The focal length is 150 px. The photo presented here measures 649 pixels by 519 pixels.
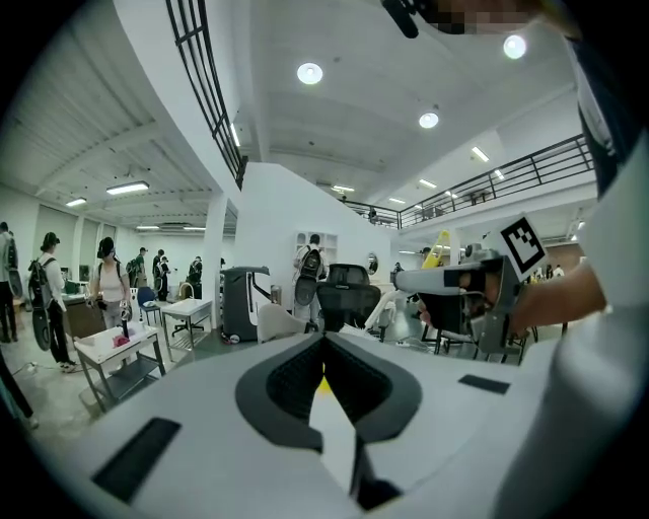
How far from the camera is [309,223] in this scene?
11.305ft

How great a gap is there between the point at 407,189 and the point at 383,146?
9.588ft

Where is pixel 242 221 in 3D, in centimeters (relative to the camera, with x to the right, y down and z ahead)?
(-183.3, -84.4, 315.8)

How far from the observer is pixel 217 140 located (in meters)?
1.836

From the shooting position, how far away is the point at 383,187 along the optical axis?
278.60 inches

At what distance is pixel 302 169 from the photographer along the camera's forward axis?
6767 millimetres

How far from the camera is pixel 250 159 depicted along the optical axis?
5.185 meters

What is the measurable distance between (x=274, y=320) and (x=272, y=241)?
2331 mm

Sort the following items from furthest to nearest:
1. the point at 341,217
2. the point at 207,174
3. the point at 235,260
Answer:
the point at 341,217
the point at 235,260
the point at 207,174

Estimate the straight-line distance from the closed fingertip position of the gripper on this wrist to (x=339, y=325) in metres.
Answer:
1.185

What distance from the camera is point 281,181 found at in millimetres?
3396

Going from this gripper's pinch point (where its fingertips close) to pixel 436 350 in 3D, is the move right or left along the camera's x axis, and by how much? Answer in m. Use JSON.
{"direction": "right", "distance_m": 1.368}

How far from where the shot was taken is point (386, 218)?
20.179 feet

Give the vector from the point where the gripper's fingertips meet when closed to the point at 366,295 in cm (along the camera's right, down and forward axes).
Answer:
(29.8, 21.3, 95.9)

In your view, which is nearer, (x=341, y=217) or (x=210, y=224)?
(x=210, y=224)

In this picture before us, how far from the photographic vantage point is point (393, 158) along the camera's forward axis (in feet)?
18.746

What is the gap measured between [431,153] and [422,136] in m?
0.718

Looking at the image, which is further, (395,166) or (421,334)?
(395,166)

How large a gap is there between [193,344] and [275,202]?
122.52 inches

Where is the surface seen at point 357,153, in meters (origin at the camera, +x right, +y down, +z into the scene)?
(1.417, -4.517, 5.712)

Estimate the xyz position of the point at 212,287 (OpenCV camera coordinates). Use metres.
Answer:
(-1.827, 0.467, 2.154)

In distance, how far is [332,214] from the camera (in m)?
3.607

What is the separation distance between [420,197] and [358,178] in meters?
3.831

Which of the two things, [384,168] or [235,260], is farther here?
[384,168]

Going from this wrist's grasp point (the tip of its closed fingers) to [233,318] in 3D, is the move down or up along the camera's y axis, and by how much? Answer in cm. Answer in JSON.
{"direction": "down", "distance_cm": 77.4}

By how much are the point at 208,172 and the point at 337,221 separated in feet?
9.066

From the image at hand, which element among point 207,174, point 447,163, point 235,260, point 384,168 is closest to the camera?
point 207,174
